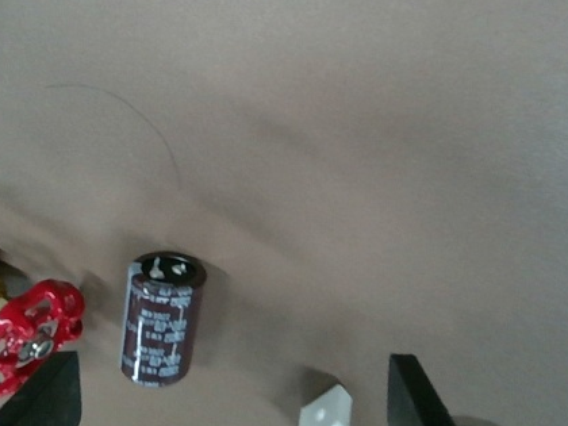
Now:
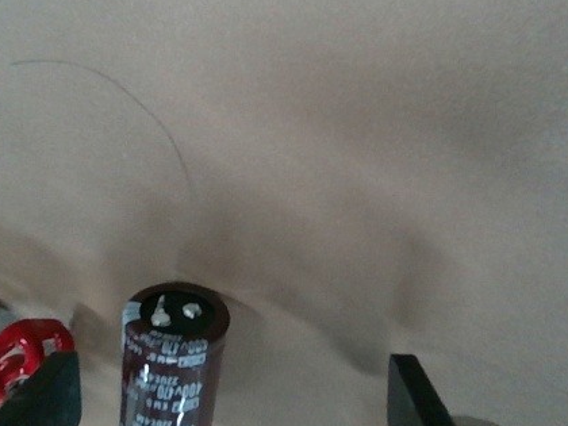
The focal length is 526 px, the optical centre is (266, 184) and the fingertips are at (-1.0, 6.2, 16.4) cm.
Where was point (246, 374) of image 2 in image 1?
[218, 322]
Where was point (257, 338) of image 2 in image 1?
[226, 292]
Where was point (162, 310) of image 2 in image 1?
[157, 268]
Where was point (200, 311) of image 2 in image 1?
[185, 270]
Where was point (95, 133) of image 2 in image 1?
[108, 138]
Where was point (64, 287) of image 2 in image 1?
[75, 258]
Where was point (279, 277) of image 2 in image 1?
[245, 248]
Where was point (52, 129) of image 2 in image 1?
[74, 135]
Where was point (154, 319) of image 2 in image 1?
[152, 273]
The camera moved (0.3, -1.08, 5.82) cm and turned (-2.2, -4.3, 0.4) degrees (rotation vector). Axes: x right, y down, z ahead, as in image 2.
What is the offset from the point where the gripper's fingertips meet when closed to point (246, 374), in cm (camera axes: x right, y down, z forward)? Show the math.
Same point in image 1: (218, 322)
Lens distortion: small
Without the rotation = (218, 322) rotated by (2.2, 4.3, -0.4) degrees = (259, 300)
Shift in y = 300 - 374 = -74 px
Pixels from centre = 300 - 184 = 116 px
Depth = (focal length × move down - pixels from centre × move ahead) / shift = (526 × (-1.08) - 116 × 5.82) / (-74) = (-568.08 - 675.12) / (-74) = -1243.2 / (-74) = 16.8 cm
Right of the camera = (x - centre x) × depth / focal length = (246 - 266) × 16.8 / 526 = -0.6 cm
Down from the camera = (y - centre y) × depth / focal length = (374 - 184) × 16.8 / 526 = 6.1 cm
From the fingertips = (right, down, depth) - fingertips = (-0.6, 6.1, 16.8) - (-1.0, 6.2, 16.4) = (0.4, -0.1, 0.4) cm
Between the fingers? yes
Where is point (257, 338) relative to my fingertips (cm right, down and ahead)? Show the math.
Same point in image 1: (226, 292)
Lens distortion: small
Without the rotation = (226, 292) rotated by (2.2, 4.3, -0.4) degrees = (266, 271)
Shift in y = 271 - 338 = -67 px
Pixels from centre = 271 - 184 = 87 px
Depth = (focal length × move down - pixels from centre × move ahead) / shift = (526 × (-1.08) - 87 × 5.82) / (-67) = (-568.08 - 506.34) / (-67) = -1074.42 / (-67) = 16.0 cm
Right of the camera = (x - centre x) × depth / focal length = (257 - 266) × 16.0 / 526 = -0.3 cm
Down from the camera = (y - centre y) × depth / focal length = (338 - 184) × 16.0 / 526 = 4.7 cm
From the fingertips = (right, down, depth) - fingertips = (-0.3, 4.7, 16.0) - (-1.0, 6.2, 16.4) = (0.7, -1.5, -0.4) cm
Between the fingers? maybe
